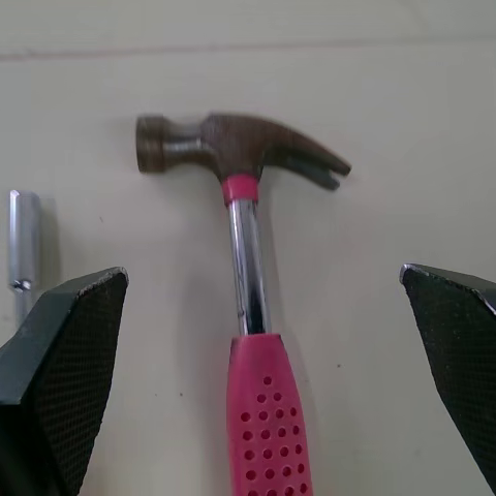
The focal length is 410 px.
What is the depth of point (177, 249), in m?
0.158
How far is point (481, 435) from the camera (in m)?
0.073
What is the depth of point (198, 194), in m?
0.168
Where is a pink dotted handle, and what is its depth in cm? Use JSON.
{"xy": [269, 460], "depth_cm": 12.5}
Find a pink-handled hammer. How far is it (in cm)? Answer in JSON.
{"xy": [233, 145], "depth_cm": 15.8}
